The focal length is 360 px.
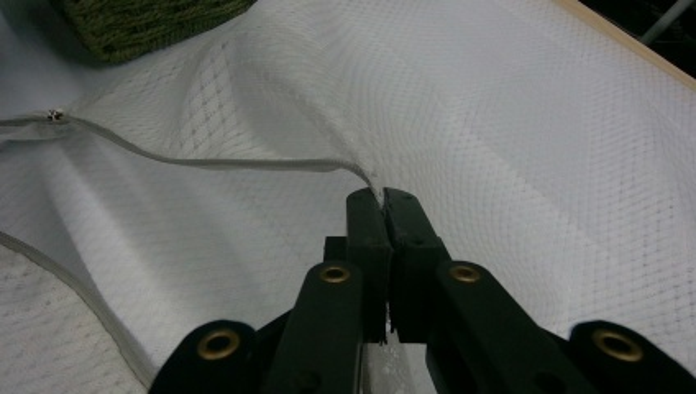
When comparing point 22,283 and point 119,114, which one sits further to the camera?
point 119,114

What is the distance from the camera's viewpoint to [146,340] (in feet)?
0.531

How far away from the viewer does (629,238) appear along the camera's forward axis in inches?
8.69

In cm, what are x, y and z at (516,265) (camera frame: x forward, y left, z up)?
(20.4, -9.7, -4.0)

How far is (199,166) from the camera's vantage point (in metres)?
0.207

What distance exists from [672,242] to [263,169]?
256mm

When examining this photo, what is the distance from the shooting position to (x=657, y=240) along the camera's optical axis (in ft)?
0.724

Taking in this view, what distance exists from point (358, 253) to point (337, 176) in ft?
0.465

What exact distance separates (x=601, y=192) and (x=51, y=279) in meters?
0.321

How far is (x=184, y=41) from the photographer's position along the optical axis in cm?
26.2

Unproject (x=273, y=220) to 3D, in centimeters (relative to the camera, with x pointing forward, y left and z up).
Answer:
(19.8, 4.1, -1.4)

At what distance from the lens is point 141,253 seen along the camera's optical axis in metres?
0.180

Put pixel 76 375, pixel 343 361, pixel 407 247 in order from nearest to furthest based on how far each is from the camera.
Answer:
1. pixel 343 361
2. pixel 407 247
3. pixel 76 375

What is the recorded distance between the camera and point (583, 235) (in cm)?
22.0

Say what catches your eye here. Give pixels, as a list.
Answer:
- mesh bag [508, 123]

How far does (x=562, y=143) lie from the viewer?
256 mm

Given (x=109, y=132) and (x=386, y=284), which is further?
(x=109, y=132)

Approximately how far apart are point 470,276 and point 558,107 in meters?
0.261
